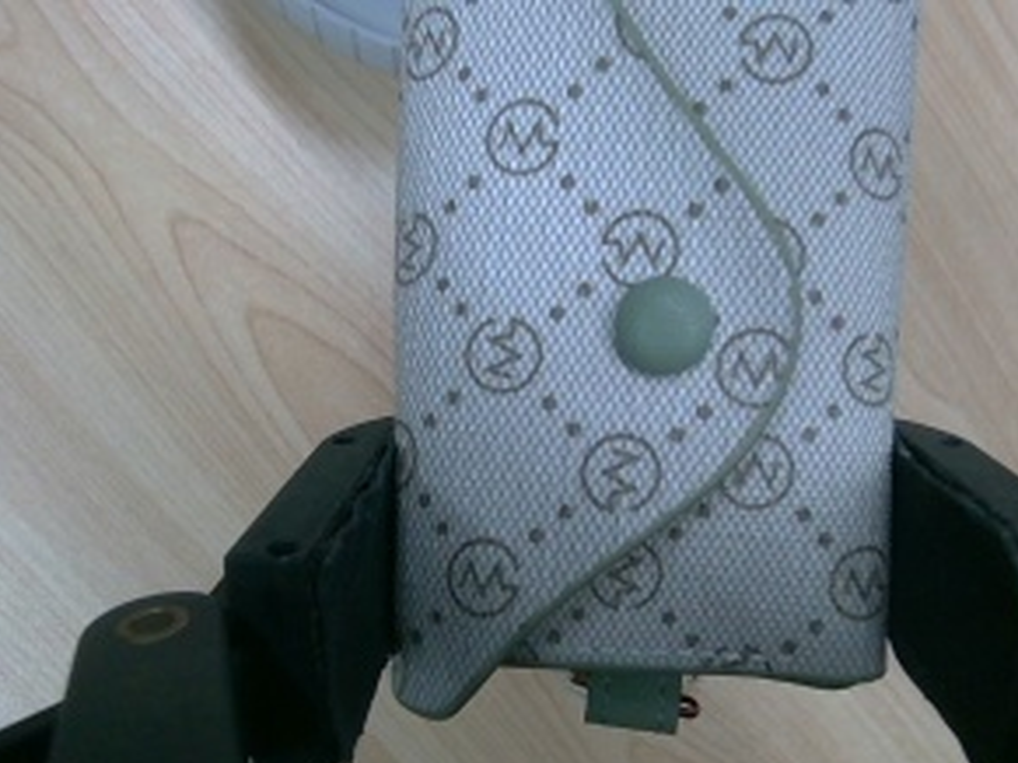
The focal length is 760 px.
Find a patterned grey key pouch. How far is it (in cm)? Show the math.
Position in the image: (655, 145)
Opposite edges: (400, 358), (893, 358)
Apparent size = 893 - 400 = 493 px
Physical size: about 5.5 cm
Distance = focal length * physical size / apparent size = 760 * 5.5 / 493 = 8.5 cm
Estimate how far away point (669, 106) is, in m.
0.080
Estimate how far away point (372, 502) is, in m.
0.081
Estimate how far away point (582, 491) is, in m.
0.083
